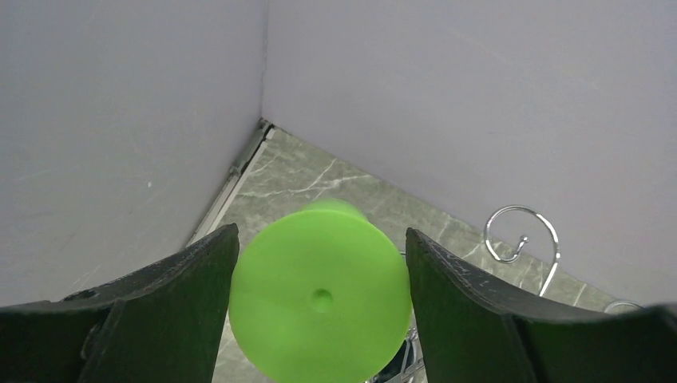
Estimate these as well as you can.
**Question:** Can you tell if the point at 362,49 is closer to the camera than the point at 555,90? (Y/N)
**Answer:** N.

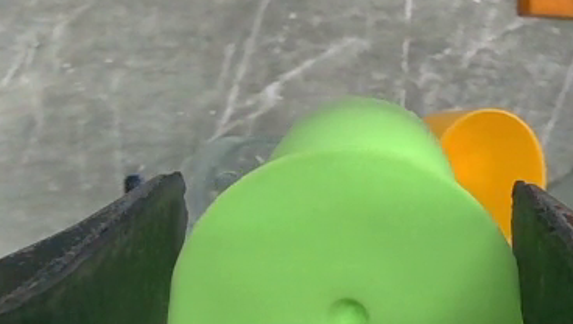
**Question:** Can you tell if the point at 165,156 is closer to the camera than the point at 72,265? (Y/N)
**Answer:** N.

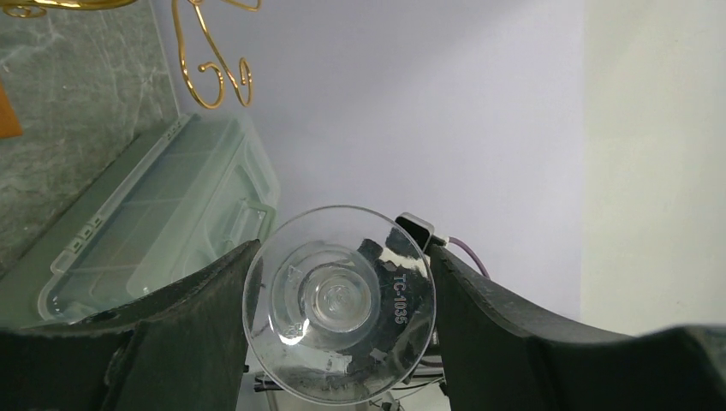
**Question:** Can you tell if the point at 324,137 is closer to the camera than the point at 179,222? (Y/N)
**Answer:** N.

